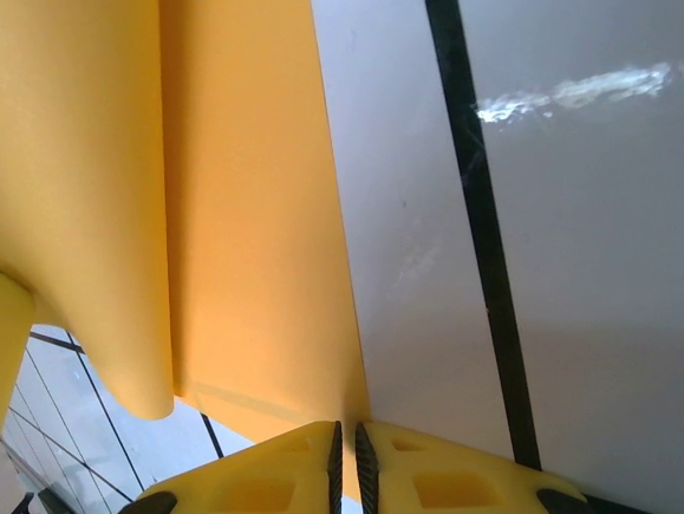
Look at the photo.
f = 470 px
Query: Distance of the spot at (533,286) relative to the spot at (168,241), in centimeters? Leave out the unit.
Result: 8.5
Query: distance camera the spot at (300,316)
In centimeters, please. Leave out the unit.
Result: 8.9
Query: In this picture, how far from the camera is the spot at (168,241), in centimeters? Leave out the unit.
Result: 11.2
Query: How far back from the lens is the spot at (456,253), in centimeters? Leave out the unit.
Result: 6.3
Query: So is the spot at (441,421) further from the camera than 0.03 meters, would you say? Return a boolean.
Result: True
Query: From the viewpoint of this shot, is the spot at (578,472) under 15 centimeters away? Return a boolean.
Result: True
